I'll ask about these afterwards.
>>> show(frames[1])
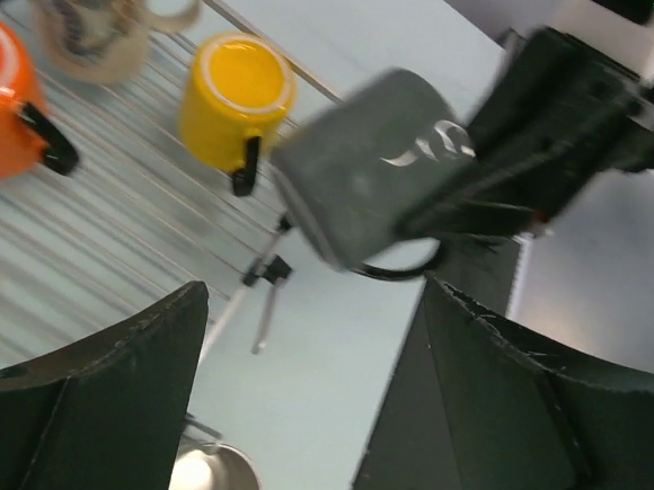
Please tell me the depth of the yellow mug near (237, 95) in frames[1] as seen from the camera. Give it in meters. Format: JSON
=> {"answer_m": 0.328}
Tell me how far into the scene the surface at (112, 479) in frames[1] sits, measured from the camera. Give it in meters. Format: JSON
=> {"answer_m": 0.083}
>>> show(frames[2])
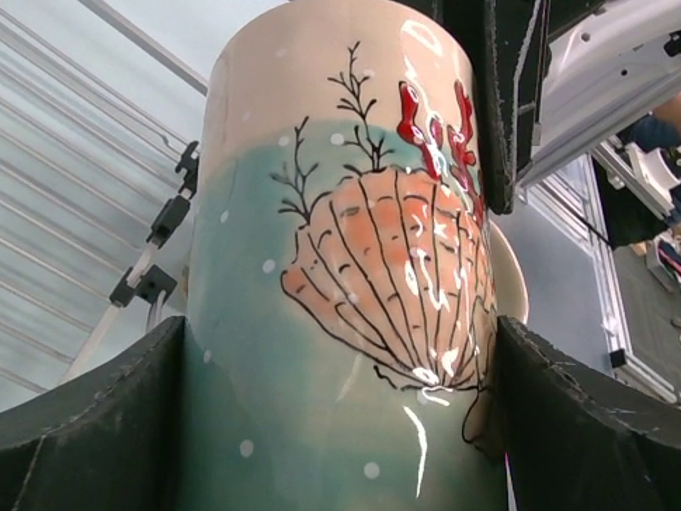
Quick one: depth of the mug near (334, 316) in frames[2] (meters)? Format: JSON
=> {"answer_m": 0.112}
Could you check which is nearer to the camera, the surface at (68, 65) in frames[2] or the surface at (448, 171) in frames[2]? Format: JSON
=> {"answer": "surface at (448, 171) in frames[2]"}
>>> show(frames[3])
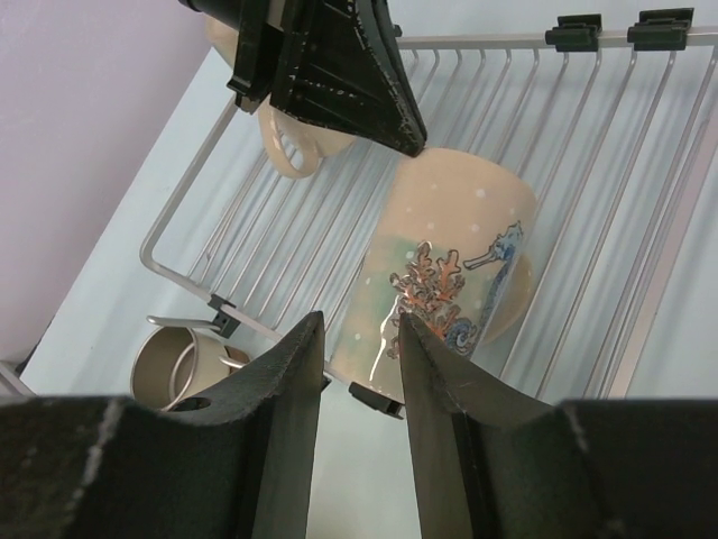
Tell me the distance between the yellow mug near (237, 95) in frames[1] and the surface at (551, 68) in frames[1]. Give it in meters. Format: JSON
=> {"answer_m": 0.212}
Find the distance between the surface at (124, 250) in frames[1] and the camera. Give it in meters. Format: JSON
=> {"answer_m": 0.380}
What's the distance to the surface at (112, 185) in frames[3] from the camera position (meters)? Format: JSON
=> {"answer_m": 0.733}
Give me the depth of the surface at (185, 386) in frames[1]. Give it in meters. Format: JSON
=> {"answer_m": 0.127}
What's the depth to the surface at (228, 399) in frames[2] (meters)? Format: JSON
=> {"answer_m": 0.110}
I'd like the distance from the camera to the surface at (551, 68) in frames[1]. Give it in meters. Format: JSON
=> {"answer_m": 0.221}
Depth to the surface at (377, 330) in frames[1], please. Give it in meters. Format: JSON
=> {"answer_m": 0.463}
